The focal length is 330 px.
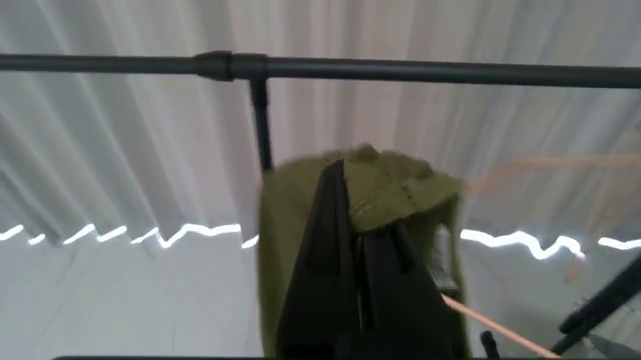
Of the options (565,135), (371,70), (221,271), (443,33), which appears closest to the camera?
(371,70)

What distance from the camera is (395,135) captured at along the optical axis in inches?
46.27

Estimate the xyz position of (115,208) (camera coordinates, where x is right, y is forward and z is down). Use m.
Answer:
(-0.904, 1.448, 0.114)

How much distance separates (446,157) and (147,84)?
109.6 centimetres

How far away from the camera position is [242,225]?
146.8 cm

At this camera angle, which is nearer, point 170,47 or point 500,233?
point 170,47

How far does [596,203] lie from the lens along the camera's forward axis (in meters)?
1.309

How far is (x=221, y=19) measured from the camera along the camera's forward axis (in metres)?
0.963

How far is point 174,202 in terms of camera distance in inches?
58.53

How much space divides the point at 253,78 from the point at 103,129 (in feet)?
3.500

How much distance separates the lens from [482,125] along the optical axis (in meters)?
1.123

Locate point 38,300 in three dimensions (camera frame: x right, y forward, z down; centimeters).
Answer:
(-115.6, 133.7, 48.6)

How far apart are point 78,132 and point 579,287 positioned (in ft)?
6.873

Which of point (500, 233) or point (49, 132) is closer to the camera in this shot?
point (49, 132)

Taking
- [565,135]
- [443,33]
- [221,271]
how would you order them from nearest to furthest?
[443,33] < [565,135] < [221,271]

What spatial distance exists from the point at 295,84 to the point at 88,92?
70.3cm

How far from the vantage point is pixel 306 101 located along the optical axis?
1120 mm

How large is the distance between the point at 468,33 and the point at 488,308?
104.4 cm

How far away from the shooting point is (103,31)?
985 mm

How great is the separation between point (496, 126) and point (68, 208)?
1824mm

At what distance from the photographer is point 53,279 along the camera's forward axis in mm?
1397

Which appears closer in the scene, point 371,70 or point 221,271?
point 371,70

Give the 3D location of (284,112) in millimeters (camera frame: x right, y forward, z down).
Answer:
(-115, 1147, -249)
